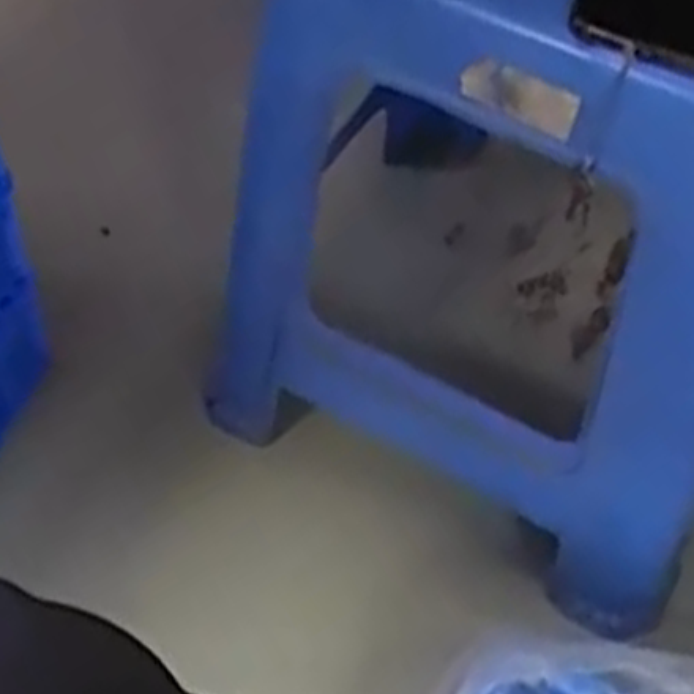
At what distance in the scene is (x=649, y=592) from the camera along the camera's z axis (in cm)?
78.1

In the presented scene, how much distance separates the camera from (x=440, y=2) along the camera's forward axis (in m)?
0.549

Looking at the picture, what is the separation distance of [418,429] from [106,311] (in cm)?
33.6

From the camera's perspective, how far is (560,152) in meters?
0.569

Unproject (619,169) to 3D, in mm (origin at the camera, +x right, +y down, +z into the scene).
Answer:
(124, -81, 562)

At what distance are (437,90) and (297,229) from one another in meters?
0.165

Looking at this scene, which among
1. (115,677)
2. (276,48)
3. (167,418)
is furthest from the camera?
(167,418)

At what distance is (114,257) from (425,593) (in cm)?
38.8

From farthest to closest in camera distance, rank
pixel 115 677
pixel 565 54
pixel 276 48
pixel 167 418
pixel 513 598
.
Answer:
pixel 167 418 > pixel 513 598 > pixel 276 48 > pixel 565 54 > pixel 115 677

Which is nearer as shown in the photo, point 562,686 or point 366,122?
point 562,686

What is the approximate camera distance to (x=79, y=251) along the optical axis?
999 millimetres

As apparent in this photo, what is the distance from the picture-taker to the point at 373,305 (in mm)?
1026

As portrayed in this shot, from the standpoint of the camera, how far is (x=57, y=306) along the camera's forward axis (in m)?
1.009

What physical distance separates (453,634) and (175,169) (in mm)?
437

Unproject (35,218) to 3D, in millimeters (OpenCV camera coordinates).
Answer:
(-250, -103, 972)

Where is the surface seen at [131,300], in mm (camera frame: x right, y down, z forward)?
(-181, -39, 1028)

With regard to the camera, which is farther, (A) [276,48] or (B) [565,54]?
(A) [276,48]

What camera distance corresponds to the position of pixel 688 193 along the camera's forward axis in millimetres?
550

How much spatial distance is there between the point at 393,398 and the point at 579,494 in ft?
0.452

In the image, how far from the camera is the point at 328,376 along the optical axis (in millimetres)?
816

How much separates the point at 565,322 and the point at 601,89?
42.1 centimetres

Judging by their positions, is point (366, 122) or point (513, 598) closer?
point (513, 598)

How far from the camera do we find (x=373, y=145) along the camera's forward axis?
0.997 m
